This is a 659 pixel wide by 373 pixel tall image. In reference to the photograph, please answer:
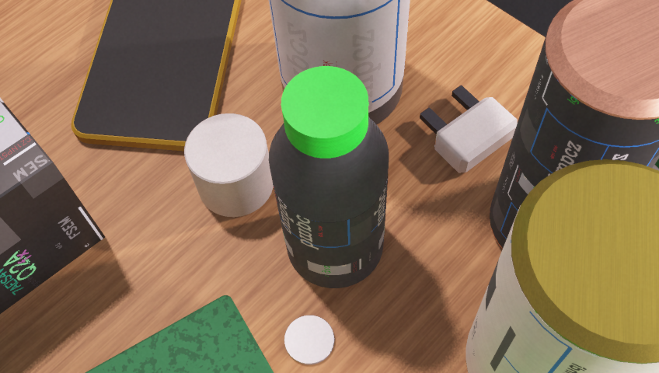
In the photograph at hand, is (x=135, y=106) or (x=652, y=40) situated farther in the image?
(x=135, y=106)

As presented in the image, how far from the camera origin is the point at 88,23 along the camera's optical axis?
43.4 cm

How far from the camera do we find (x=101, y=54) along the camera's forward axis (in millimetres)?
412

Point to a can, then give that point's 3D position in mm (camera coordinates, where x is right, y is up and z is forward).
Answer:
(585, 99), at (81, 27, 240)

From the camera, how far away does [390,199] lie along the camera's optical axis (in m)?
0.372

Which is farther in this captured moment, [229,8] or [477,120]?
[229,8]

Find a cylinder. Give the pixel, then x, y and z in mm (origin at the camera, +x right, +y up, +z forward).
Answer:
(229, 164), at (-45, 10, 344)

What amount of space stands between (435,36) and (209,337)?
21.3 cm

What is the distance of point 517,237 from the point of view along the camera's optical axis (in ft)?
0.753

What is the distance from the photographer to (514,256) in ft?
0.747

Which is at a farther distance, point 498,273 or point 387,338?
point 387,338

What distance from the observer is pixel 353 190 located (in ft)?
0.909

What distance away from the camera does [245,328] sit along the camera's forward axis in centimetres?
30.6

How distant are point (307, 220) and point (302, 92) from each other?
55mm

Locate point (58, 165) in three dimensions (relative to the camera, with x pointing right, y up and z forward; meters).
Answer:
(-0.139, 0.011, 0.388)

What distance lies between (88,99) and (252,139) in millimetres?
105

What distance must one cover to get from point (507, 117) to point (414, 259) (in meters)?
0.085

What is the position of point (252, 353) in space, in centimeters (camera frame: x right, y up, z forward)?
(-3.0, -6.6, 30.1)

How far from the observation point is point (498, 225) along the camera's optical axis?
0.345m
